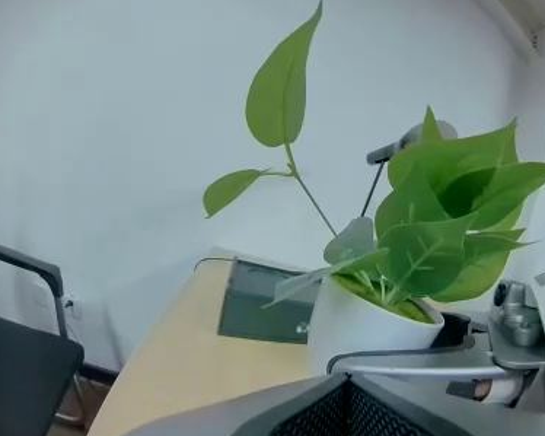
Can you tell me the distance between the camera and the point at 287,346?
11.15 inches

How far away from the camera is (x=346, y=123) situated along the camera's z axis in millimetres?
780

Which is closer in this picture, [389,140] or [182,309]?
[182,309]

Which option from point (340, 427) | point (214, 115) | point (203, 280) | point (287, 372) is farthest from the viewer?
point (214, 115)

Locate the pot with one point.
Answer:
(365,321)

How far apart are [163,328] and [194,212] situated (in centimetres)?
51.7

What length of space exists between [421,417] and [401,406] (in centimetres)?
1.0

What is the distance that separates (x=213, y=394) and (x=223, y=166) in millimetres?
663

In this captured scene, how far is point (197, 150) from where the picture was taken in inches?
28.93

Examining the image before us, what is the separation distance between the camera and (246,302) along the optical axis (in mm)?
287

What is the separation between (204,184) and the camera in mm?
746

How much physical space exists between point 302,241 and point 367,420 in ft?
2.411

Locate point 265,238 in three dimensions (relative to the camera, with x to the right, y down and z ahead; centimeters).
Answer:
(-2.4, 6.9, 77.8)

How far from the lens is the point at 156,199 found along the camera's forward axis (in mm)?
732

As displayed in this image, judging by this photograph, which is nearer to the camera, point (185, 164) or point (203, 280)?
point (203, 280)

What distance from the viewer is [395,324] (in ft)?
0.310

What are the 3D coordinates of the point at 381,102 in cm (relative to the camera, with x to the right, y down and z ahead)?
(38.9, -47.6, 78.4)

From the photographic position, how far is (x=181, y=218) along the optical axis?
0.745 m
